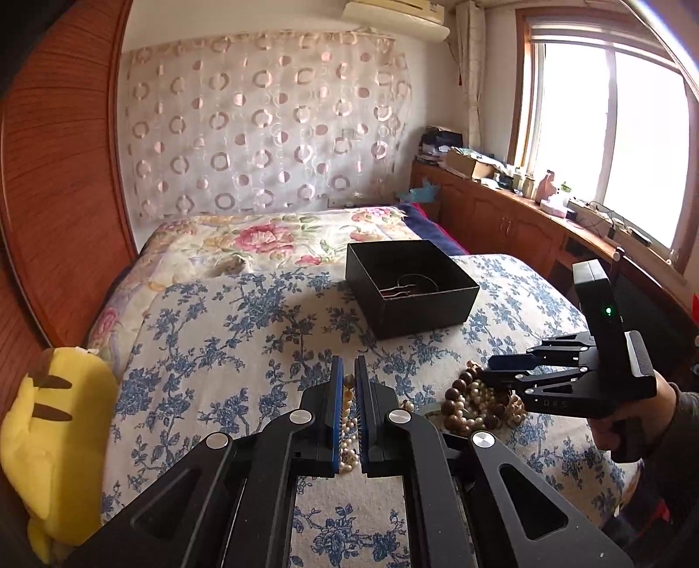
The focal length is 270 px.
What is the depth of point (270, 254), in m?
1.019
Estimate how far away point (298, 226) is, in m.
1.248
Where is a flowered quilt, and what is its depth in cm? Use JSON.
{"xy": [229, 351], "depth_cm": 26.2}
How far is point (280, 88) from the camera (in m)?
1.464
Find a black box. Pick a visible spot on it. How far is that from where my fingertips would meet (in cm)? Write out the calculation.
Where the fingertips would meet: pixel (348, 367), depth: about 13.1 cm
Black box: pixel (413, 316), depth: about 28.3 cm
Ahead = object depth - fingertip depth = 28.3 - 13.1 = 15.2 cm
Right of the fingertips: about 6.9 cm
Down from the fingertips: about -1.4 cm
Distance = sqrt(ahead^2 + right^2 + down^2) = sqrt(15.2^2 + 6.9^2 + (-1.4)^2) = 16.8 cm
